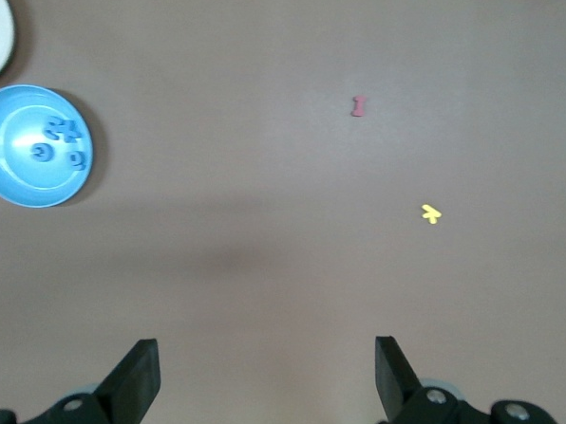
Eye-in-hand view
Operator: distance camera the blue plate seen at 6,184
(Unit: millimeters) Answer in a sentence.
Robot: The distance from the camera to the blue plate seen at 6,184 is 616 millimeters.
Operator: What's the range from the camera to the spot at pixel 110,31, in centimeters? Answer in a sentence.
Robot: Relative to the camera, the spot at pixel 110,31 sits at a depth of 59.8 centimeters.
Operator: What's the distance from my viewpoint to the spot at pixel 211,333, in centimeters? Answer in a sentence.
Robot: The estimated depth of the spot at pixel 211,333 from the camera is 67.9 centimeters.
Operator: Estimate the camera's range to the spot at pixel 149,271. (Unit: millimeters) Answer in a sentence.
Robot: The estimated depth of the spot at pixel 149,271 from the camera is 665 millimeters.
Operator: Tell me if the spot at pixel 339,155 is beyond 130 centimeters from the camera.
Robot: nope
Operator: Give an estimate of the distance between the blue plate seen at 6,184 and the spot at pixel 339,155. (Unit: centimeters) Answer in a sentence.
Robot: Measured point to point, the blue plate seen at 6,184 and the spot at pixel 339,155 are 55.6 centimeters apart.
